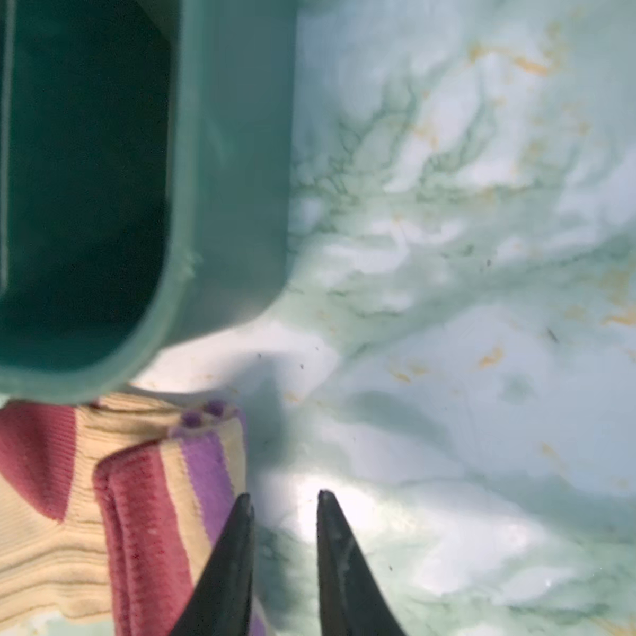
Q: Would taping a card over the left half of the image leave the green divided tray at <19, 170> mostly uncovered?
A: no
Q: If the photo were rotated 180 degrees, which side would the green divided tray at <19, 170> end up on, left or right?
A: right
